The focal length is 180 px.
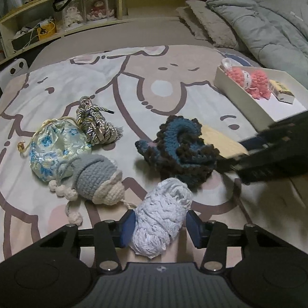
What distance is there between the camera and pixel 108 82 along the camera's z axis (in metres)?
0.349

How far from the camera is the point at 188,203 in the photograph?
148mm

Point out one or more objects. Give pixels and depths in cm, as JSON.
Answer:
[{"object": "cartoon bed cover", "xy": [161, 71], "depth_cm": 38.5}, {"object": "small yellow box", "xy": [282, 91], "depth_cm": 33.2}, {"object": "floral drawstring pouch", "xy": [55, 151], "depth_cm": 19.7}, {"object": "pink crochet doll", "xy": [253, 81], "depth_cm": 32.4}, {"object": "white box", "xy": [287, 106], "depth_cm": 33.3}, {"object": "grey-blue crochet doll", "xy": [99, 180], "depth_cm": 16.0}]

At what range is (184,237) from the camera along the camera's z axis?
0.161 metres

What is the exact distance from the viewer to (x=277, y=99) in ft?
1.134

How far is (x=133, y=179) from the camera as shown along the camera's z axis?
0.205 metres

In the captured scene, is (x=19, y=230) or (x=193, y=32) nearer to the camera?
(x=19, y=230)

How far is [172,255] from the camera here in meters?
0.149

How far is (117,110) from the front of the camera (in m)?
0.288

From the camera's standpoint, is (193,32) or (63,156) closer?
(63,156)

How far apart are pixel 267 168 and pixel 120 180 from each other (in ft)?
0.460

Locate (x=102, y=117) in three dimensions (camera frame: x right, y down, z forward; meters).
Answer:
(-0.071, -0.052, 0.234)

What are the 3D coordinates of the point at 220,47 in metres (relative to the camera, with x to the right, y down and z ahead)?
(0.279, -0.474, 0.628)

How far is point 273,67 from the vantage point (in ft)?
1.567

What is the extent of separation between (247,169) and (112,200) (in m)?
0.131

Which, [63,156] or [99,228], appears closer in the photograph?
[99,228]

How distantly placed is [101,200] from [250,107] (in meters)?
0.278
